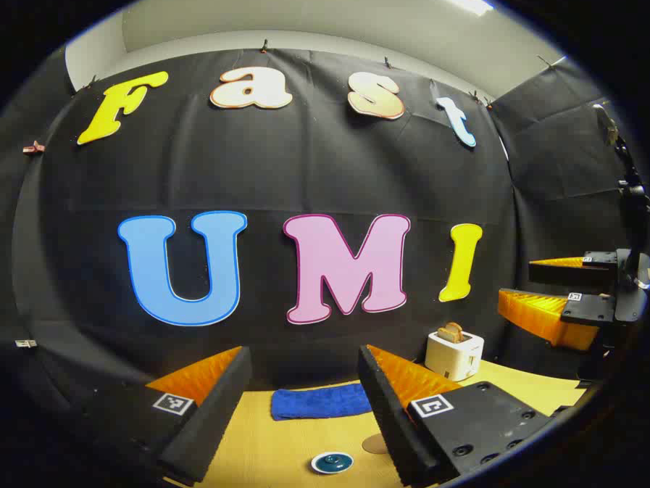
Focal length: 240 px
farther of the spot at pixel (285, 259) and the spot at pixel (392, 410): spot at pixel (285, 259)
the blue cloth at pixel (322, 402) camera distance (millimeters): 568
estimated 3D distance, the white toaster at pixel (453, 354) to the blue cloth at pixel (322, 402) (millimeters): 439
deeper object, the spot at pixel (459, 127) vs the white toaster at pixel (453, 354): spot at pixel (459, 127)
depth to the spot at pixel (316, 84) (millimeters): 589
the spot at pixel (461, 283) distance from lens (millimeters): 704
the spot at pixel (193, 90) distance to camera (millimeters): 474
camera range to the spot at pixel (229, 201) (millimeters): 508
